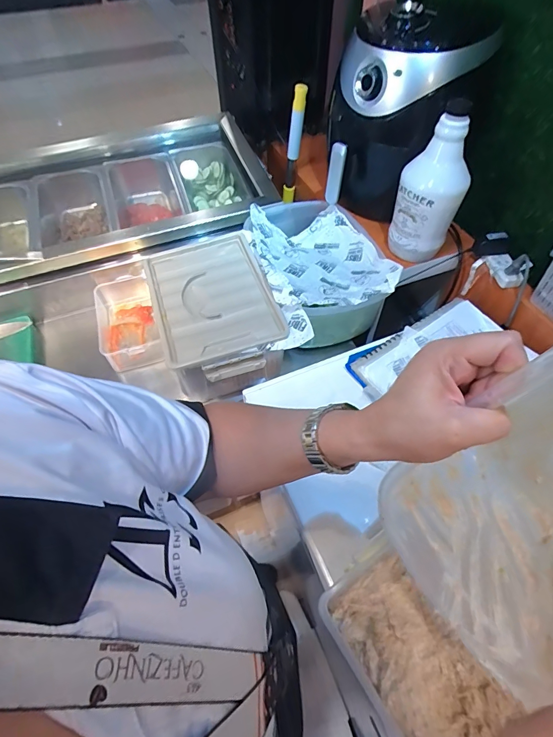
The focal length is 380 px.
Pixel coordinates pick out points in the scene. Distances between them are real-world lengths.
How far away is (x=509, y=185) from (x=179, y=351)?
79.0 cm

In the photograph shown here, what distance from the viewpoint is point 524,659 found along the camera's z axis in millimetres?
312

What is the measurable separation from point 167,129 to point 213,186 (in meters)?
0.176

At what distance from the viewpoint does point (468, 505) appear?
38.5 cm

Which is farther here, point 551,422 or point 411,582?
point 411,582

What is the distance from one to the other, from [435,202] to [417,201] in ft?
0.106

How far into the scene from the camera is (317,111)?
3.625 ft

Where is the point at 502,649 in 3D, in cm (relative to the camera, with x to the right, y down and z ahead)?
(18.8, 23.4, 31.3)

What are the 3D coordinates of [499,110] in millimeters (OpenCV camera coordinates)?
(468, -542, 787)

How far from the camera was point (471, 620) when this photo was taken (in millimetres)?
318

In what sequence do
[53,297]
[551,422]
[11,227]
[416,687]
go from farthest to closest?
[11,227] > [53,297] > [416,687] > [551,422]

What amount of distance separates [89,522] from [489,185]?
1.007 meters

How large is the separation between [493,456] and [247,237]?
624 millimetres

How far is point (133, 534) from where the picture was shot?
21.8cm

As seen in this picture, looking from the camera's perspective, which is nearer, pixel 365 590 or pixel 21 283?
pixel 365 590

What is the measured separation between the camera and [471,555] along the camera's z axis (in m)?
0.356

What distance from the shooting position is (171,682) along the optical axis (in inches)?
7.67

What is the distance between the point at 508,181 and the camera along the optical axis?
0.817m

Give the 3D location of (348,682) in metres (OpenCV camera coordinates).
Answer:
(0.166, 0.725, 0.867)

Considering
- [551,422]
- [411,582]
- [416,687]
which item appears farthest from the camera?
[411,582]

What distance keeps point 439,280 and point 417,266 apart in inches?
4.86

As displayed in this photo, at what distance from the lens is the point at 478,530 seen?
0.374 metres

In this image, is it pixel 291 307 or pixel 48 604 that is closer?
pixel 48 604
